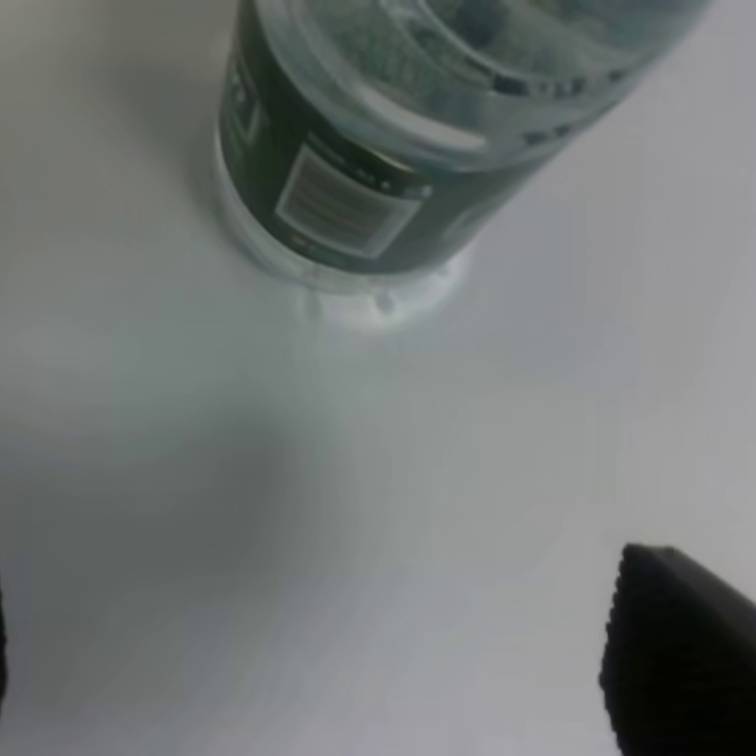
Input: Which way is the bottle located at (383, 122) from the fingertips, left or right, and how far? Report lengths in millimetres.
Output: Right: 11 millimetres
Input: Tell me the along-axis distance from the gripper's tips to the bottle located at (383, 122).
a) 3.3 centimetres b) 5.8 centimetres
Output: a)
